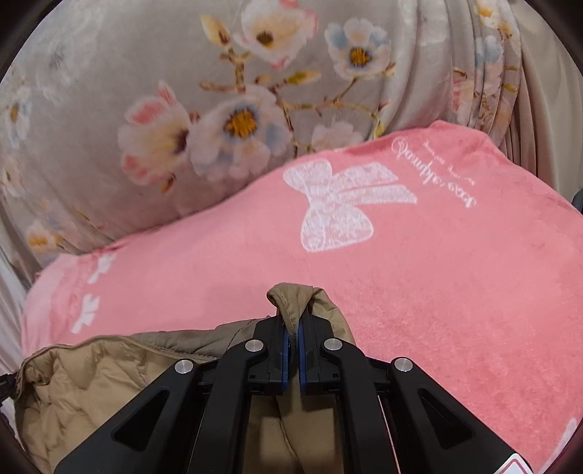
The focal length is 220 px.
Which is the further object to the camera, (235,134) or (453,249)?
(235,134)

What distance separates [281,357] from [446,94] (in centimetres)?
67.6

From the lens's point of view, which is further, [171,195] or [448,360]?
[171,195]

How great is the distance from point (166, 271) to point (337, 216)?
1.013ft

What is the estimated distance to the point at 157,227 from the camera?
51.7 centimetres

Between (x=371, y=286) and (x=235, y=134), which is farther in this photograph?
(x=235, y=134)

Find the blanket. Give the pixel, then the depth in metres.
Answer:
(437, 277), 0.210 metres

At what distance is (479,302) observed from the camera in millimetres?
167

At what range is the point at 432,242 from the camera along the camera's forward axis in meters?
0.25

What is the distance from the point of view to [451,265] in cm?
21.5

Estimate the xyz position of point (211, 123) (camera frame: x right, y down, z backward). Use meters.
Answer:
(-0.156, -0.232, -0.368)

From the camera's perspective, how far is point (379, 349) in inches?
6.92

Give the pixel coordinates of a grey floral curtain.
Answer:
(109, 91)

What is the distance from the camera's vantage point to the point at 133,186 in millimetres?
390

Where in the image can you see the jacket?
(91,379)

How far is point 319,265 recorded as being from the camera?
0.905 feet

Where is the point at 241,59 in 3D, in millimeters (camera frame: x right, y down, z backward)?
(-95, -343, -306)

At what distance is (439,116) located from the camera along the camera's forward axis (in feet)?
1.45

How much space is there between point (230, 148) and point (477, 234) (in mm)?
466

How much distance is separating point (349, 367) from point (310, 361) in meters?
0.01
